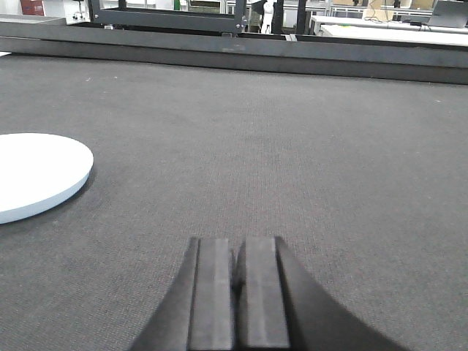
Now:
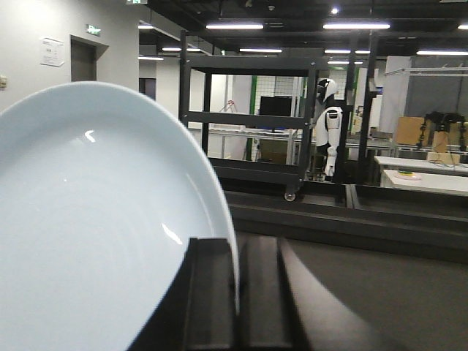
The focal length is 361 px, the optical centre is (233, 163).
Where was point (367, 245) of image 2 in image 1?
[313, 71]
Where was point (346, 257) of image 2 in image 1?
[292, 82]
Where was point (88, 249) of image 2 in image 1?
out of view
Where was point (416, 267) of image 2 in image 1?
[364, 85]
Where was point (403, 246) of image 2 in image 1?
[350, 67]
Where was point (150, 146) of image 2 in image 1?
out of view
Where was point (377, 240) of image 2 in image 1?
[324, 64]
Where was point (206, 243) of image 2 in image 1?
on the gripper
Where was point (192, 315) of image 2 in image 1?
on the gripper
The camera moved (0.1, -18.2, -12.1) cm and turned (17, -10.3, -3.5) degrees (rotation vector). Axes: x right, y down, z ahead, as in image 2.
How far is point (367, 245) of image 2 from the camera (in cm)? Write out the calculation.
In image 1: (313, 71)
Lens distortion: small
With the camera's turn undone = (313, 71) rotated by (-17, 10.3, 3.5) degrees = (384, 185)
Disparity in y = 185 - 245 = -60 px
Pixels from centre = 185 - 163 = 22 px
Depth = (focal length * move down - pixels from centre * move ahead) / disparity = (361 * (-18.2) - 22 * (-12.1)) / (-60) = (-6570.2 - (-266.2)) / (-60) = -6304 / (-60) = 105.1 cm
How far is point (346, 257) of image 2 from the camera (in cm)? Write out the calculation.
In image 1: (292, 82)
Lens distortion: small
With the camera's turn undone = (292, 82) rotated by (-17, 10.3, 3.5) degrees = (362, 195)
Disparity in y = 195 - 257 = -62 px
Pixels from centre = 195 - 163 = 32 px
Depth = (focal length * move down - pixels from centre * move ahead) / disparity = (361 * (-18.2) - 32 * (-12.1)) / (-62) = (-6570.2 - (-387.2)) / (-62) = -6183 / (-62) = 99.7 cm
